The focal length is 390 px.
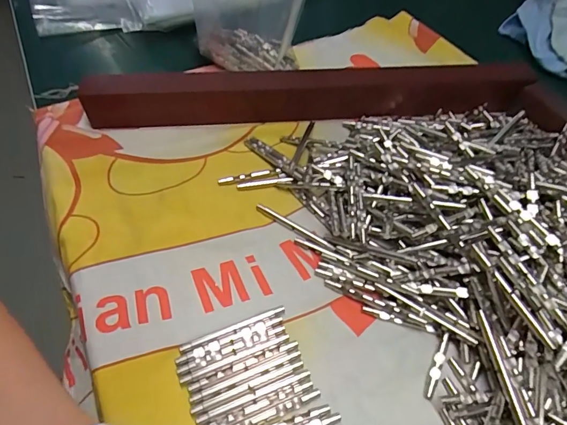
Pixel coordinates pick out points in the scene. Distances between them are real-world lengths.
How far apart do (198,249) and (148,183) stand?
75mm

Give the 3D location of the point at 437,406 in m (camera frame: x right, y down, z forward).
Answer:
(0.089, 0.113, 0.228)

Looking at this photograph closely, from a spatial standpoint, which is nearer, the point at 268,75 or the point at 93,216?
the point at 93,216

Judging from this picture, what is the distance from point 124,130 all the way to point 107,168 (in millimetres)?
48

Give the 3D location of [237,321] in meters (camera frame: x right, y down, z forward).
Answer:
(-0.029, 0.070, 0.249)

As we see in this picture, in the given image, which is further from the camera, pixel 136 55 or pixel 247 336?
pixel 136 55

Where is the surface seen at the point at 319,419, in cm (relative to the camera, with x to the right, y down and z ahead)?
(2.0, 11.7, 21.9)

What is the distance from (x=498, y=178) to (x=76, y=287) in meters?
0.303

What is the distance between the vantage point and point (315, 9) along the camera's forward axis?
68.5 centimetres

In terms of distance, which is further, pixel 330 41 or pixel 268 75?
pixel 330 41

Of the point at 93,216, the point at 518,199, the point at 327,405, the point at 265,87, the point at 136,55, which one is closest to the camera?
the point at 327,405

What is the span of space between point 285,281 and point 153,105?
0.619ft

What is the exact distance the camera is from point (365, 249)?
272mm

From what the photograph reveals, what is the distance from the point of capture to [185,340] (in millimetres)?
241

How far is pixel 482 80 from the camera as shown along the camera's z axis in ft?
1.174

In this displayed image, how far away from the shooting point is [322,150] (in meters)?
0.332

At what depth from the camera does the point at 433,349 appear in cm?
24.3

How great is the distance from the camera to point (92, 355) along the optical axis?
237mm

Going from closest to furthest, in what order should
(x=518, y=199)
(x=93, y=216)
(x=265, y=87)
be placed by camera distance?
(x=518, y=199) → (x=93, y=216) → (x=265, y=87)

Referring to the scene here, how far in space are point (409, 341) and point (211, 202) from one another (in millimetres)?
172

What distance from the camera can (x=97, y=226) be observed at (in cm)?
28.7

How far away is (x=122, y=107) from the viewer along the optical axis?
331mm

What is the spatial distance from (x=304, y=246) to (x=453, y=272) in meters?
0.101
